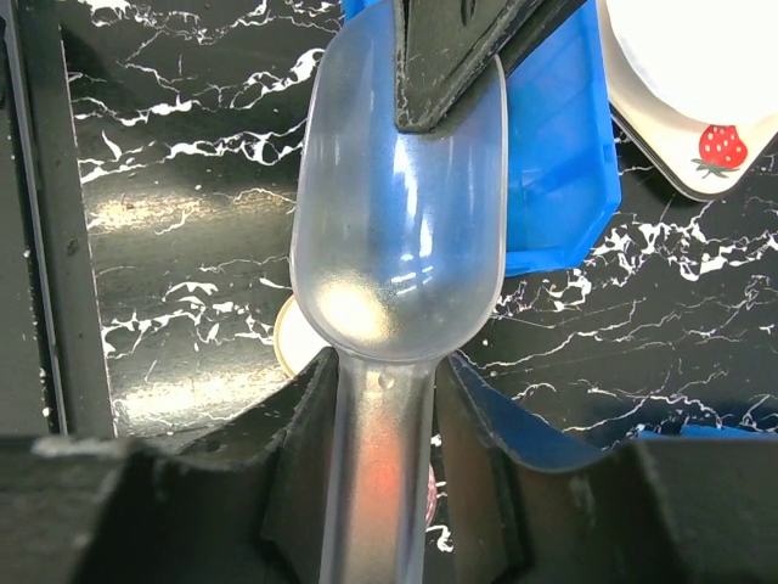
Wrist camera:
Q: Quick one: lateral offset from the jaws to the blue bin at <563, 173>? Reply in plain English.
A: Taken left-right from the claw, the blue bin at <563, 173> is located 0.125 m right.
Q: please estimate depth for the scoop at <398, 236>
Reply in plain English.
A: Looking through the camera, the scoop at <398, 236> is about 0.141 m away.
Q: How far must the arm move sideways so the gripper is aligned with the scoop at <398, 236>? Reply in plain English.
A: Centering the tool tip on the scoop at <398, 236> calls for a sideways translation of 0.003 m right.
